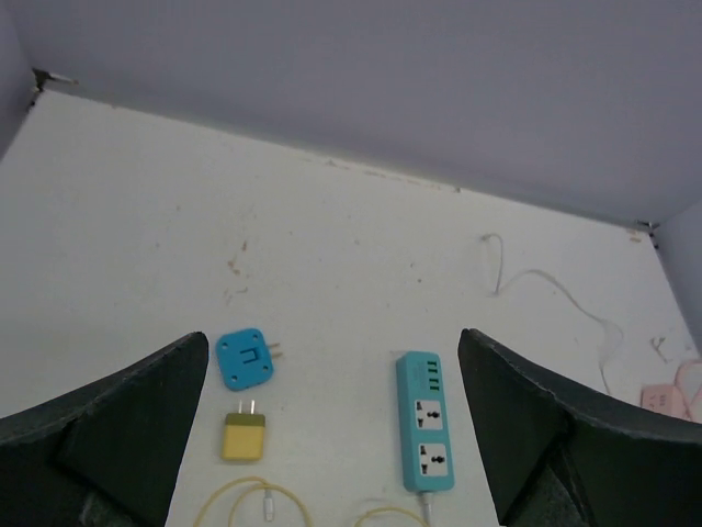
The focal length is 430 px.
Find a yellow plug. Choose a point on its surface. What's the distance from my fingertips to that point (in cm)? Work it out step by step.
Where the fingertips would meet: at (334, 337), depth: about 14.8 cm
Yellow plug: at (245, 428), depth: about 43.9 cm
Forward = object depth - fingertip depth = 43.9 - 14.8 = 29.1 cm
Right of the fingertips: about -10.8 cm
Down from the fingertips: about 14.2 cm
Total distance = sqrt(forward^2 + right^2 + down^2) = sqrt(29.1^2 + (-10.8)^2 + 14.2^2) = 34.1 cm
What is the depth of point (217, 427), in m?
0.454
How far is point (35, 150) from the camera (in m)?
0.546
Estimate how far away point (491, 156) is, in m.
0.750
